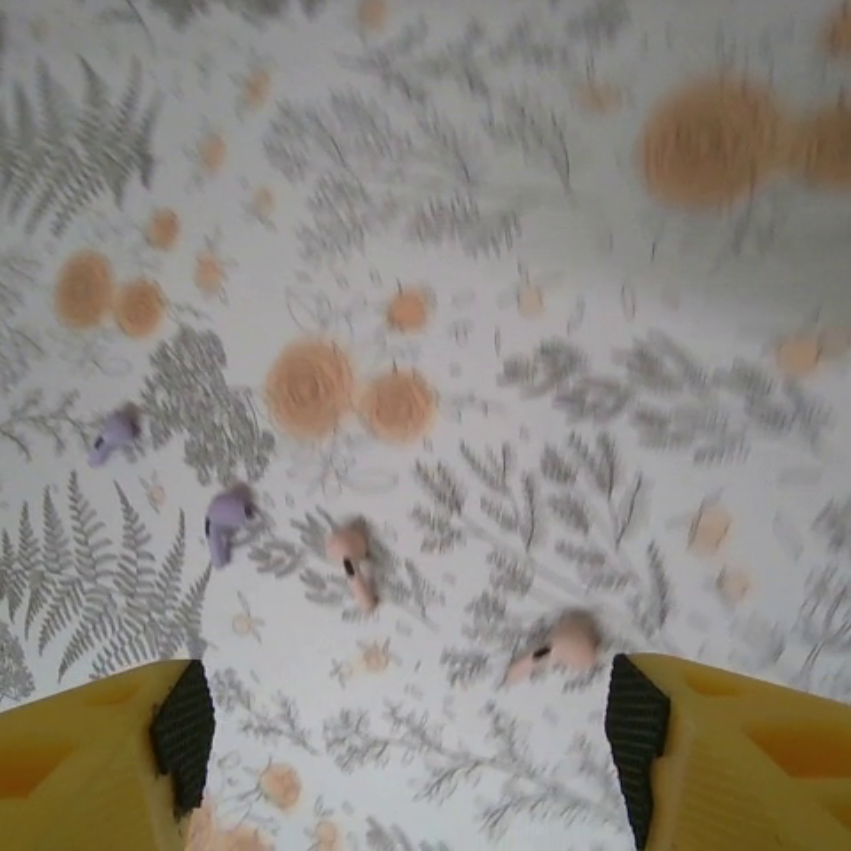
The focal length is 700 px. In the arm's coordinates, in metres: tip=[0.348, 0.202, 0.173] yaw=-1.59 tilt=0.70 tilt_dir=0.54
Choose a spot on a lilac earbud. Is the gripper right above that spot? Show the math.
Lilac earbud: at (119, 429)
Spot straight below the gripper: (597, 586)
Error right in the picture ≈ -0.210 m
Error up in the picture ≈ 0.069 m
Picture right, in the arm's axes = (cos(yaw), sin(yaw)) = (cos(-1.59), sin(-1.59)) = (-0.019, -1.000)
Picture up, in the arm's axes = (-sin(yaw), cos(yaw)) = (1.000, -0.019)
Move = error right × picture right + error up × picture up = -0.210 × (-0.019, -1.000) + 0.069 × (1.000, -0.019) = (0.073, 0.209) m
Target = tip + move = (0.348, 0.202) + (0.073, 0.209) = (0.421, 0.411) m
Length of the move = √(0.073² + 0.209²) = 0.221 m
Lined up (within 0.02 m)? 0.221 ≥ 0.02, so no
